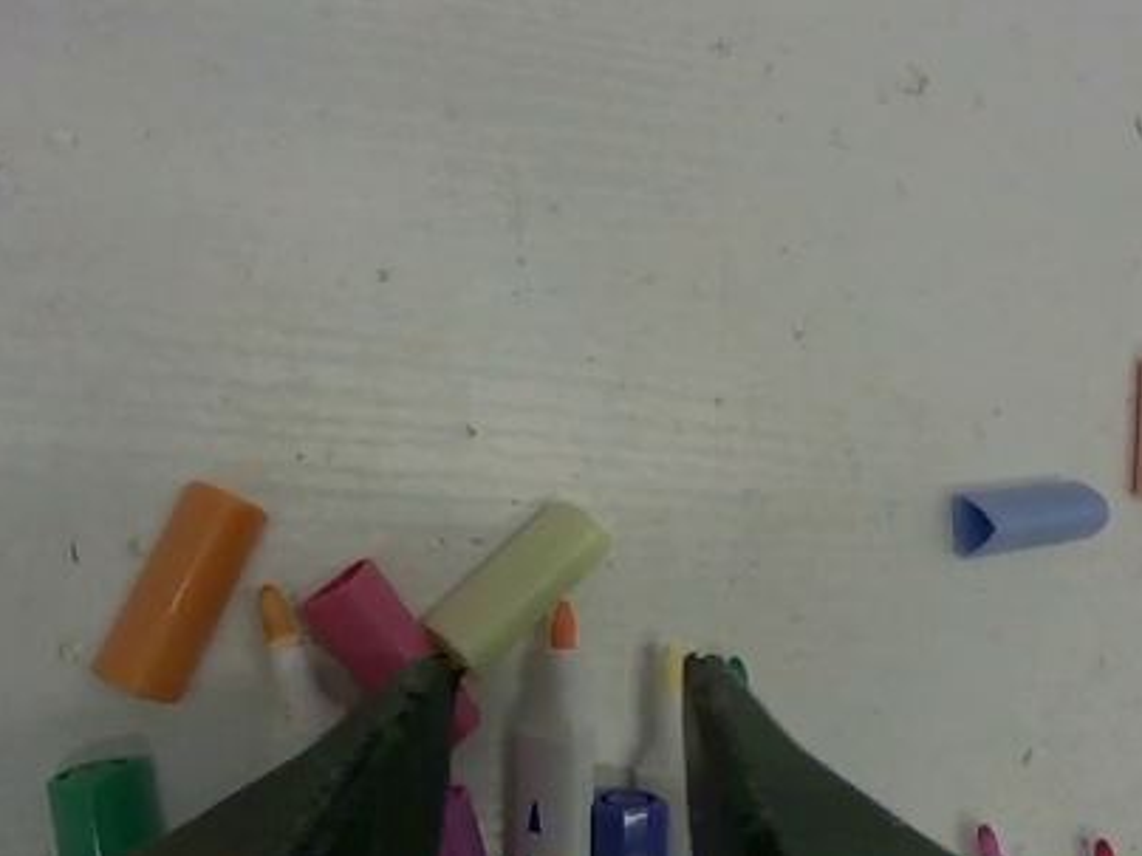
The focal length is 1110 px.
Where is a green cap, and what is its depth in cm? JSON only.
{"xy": [532, 572], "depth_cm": 17.5}
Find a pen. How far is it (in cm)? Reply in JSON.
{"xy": [552, 741], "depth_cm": 17.7}
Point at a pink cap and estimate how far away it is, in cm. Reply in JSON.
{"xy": [357, 617], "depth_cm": 16.3}
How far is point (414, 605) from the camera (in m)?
0.17
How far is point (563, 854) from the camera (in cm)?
17.4
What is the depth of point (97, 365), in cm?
15.6
